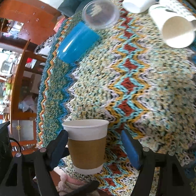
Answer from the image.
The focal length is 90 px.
**how far the surface at (x=88, y=88) from the surface at (x=116, y=160)
In centimeters, please.**
15.1 cm

**Say the depth of the surface at (x=88, y=88). In centimeters, please.**
19.2 cm

**In the actual world, the surface at (x=44, y=158) is how far from the surface at (x=66, y=180)? In centimeters, please.**
23.4 cm

**depth of the surface at (x=44, y=158)
In centimeters, please.**
5.7 cm

**The surface at (x=19, y=95) to the surface at (x=149, y=106), how far? In centimeters, please.**
116.2 cm

**Depth estimate for the surface at (x=116, y=160), please. In centimeters, please.**
13.6 cm

